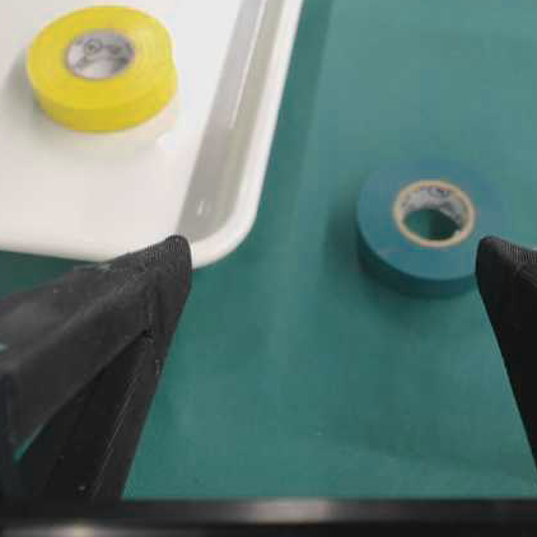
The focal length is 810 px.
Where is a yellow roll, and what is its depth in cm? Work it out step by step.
Position in the image: (102, 75)
Edges: (29, 81), (171, 58)
Size in pixels = √((171 − 29)² + (81 − 58)²) = 144 px
True size ≈ 7.2 cm
Depth = focal length × true size ÷ size in pixels = 810 × 7.2 ÷ 144 = 40.5 cm
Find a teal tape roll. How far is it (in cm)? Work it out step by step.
Position in the image: (416, 264)
Edges: (358, 228), (504, 228)
Size in pixels = 504 − 358 = 146 px
True size ≈ 6.7 cm
Depth = focal length × true size ÷ size in pixels = 810 × 6.7 ÷ 146 = 37.2 cm
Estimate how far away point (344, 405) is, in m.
0.340
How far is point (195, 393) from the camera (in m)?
0.340
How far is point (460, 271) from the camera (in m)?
0.360
